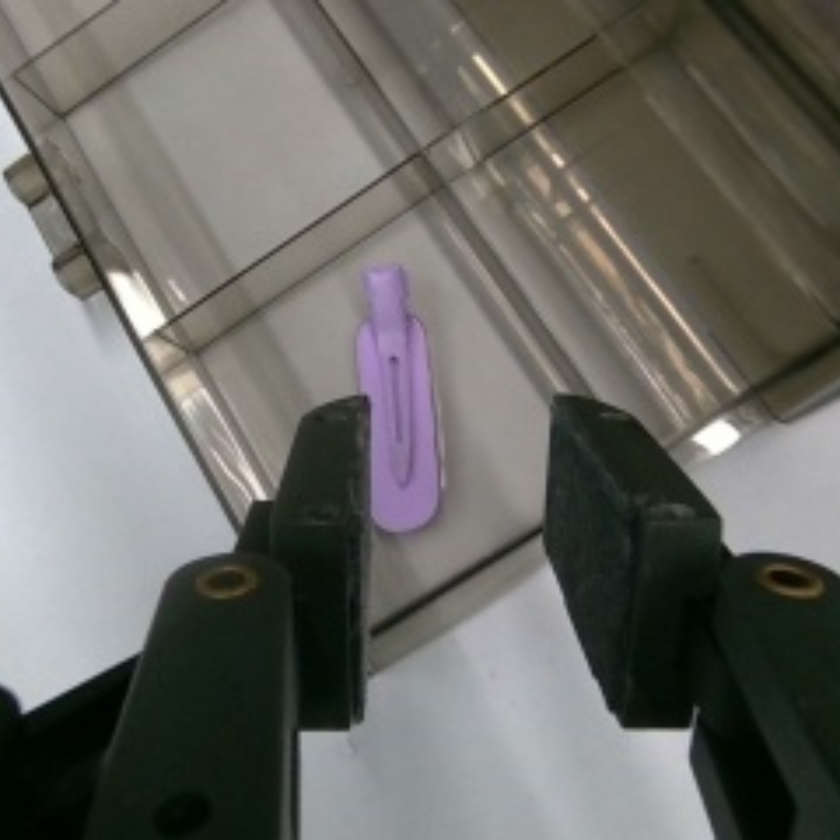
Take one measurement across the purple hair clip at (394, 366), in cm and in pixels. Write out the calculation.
True size ≈ 5.4 cm
Endpoints: (385, 267), (411, 531)
Size in the image = √((411 − 385)² + (531 − 267)²) = 265 px
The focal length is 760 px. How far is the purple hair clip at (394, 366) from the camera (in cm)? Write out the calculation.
Distance from the camera = focal length × true size / size in the image = 760 × 5.4 / 265 = 15.5 cm
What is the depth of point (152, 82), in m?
0.183
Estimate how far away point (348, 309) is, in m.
0.164
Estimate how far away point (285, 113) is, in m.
0.175
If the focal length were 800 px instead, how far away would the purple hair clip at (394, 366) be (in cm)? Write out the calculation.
Distance from the camera = focal length × true size / size in the image = 800 × 5.4 / 265 = 16.3 cm
